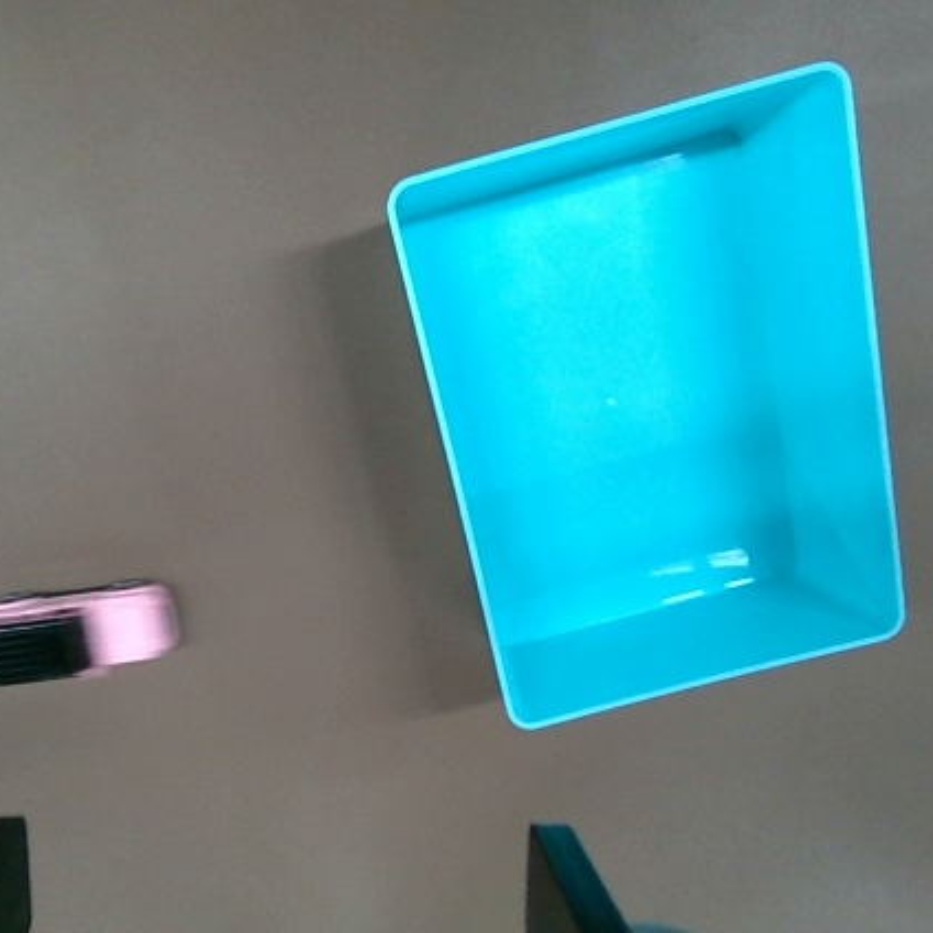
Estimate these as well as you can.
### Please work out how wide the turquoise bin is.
25.1 centimeters

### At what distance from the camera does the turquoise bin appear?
54.8 centimeters

